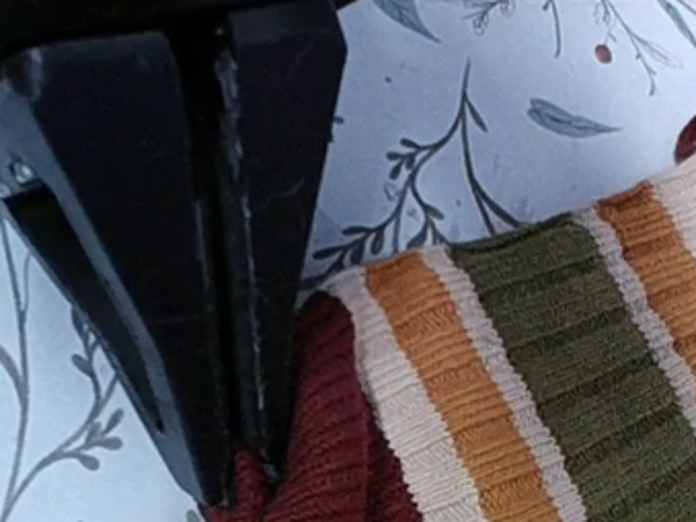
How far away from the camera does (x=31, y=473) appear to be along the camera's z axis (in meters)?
0.12

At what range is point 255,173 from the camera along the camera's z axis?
0.312 ft

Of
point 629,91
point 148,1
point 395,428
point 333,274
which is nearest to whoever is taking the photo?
point 148,1

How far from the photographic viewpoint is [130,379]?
117mm

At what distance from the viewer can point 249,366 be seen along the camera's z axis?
108mm

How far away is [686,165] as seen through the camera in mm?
156

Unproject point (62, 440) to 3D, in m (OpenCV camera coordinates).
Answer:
(-0.057, 0.037, 0.129)

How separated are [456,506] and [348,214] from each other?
71 mm

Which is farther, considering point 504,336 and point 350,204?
point 350,204

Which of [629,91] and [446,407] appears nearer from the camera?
[446,407]

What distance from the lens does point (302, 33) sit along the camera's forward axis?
3.67 inches

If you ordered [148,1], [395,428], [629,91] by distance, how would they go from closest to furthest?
[148,1], [395,428], [629,91]

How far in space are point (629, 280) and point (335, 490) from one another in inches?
3.07

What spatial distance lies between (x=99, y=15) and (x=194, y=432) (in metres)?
0.06

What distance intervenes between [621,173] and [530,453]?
0.280 ft

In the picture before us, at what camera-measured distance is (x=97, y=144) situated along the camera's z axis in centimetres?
7.9

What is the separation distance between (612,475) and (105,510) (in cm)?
9.8

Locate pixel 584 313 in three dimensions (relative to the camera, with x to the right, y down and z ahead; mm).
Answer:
(49, 11, 141)

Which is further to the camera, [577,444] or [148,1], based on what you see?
[577,444]

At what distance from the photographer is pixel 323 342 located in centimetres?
12.8

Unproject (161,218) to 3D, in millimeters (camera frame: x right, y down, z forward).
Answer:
(-24, -5, 88)

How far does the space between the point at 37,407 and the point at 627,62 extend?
7.30 inches

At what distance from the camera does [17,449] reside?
0.13 m
